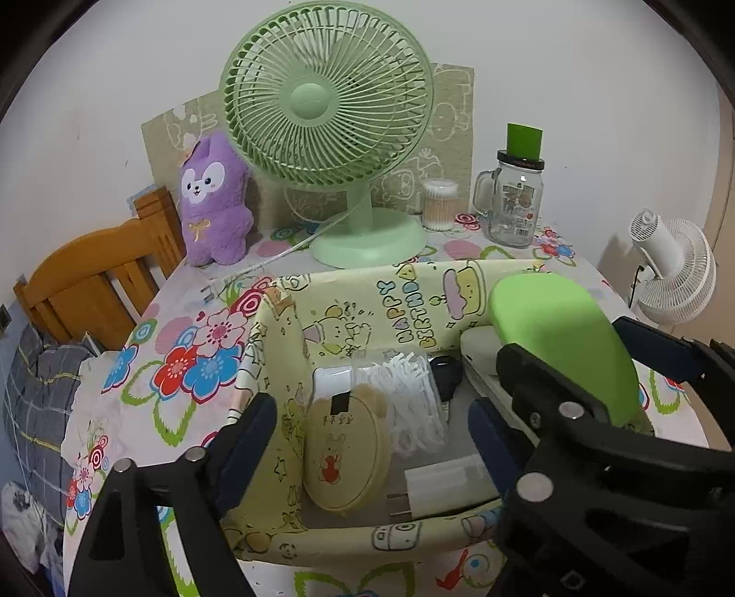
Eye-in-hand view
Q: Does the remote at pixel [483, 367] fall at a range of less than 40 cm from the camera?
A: yes
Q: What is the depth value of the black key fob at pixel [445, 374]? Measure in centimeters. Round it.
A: 21 cm
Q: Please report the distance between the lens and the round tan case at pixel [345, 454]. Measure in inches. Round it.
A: 6 in
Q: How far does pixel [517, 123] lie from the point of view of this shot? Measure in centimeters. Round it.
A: 37 cm
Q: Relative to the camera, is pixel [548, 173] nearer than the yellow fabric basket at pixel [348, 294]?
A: no
